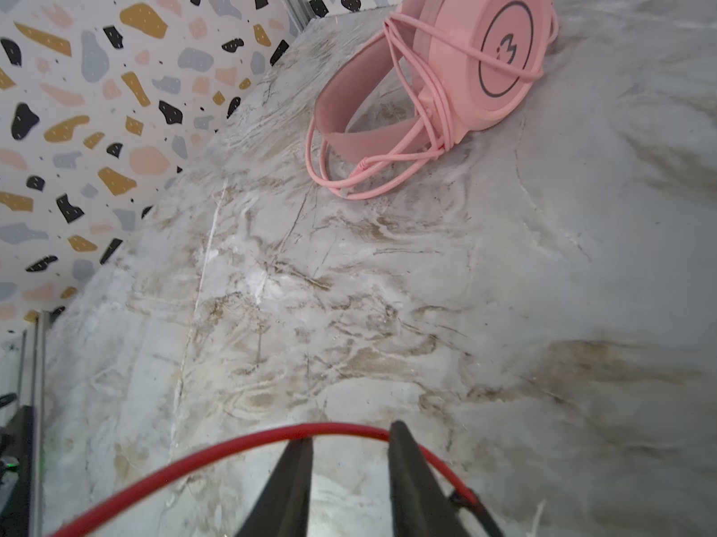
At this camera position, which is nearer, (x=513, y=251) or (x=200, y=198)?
(x=513, y=251)

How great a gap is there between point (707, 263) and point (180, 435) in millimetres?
365

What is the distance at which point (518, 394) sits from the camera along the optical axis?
0.164 m

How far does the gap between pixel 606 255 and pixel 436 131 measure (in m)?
0.131

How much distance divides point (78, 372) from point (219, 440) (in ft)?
0.943

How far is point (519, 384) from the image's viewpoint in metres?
0.166

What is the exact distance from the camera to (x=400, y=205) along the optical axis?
0.262 meters

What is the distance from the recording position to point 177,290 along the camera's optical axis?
360 mm

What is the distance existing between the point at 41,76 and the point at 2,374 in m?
0.447

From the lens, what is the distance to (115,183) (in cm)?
53.1

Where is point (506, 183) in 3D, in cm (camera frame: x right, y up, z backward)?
(10.9, 5.9, -22.6)

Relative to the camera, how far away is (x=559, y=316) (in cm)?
17.2

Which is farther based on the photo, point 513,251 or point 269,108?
point 269,108

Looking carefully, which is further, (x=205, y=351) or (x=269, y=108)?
(x=269, y=108)

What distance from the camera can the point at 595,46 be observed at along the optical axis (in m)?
0.248

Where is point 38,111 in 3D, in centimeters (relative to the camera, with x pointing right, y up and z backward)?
(-48.4, 22.3, -44.0)

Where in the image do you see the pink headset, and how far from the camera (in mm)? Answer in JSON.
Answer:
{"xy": [463, 79], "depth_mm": 204}

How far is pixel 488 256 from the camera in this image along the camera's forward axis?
20.6 cm
